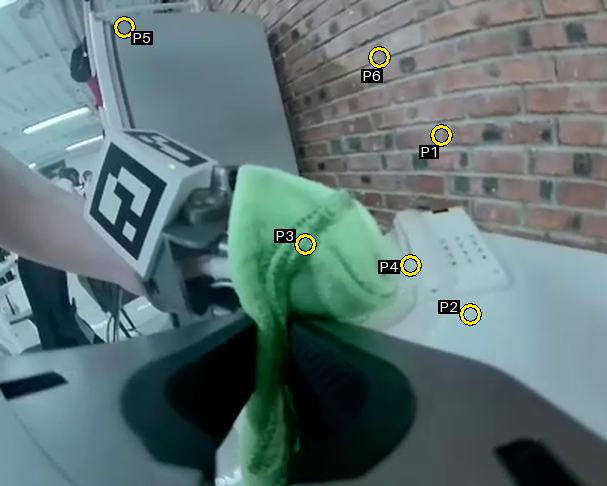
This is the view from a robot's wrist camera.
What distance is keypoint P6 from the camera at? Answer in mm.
Its depth is about 442 millimeters.
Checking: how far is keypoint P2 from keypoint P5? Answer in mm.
About 990 millimeters.
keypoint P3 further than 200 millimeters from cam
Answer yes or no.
No
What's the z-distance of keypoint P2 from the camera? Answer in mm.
Approximately 316 millimeters.
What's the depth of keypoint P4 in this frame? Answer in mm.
The camera is 400 millimeters from keypoint P4.
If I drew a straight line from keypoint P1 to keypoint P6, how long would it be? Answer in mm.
Close to 252 millimeters.
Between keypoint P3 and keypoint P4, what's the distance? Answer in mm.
351 millimeters or so.
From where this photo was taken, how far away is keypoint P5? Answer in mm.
314 millimeters, roughly.
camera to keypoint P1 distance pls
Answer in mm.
Roughly 450 millimeters.
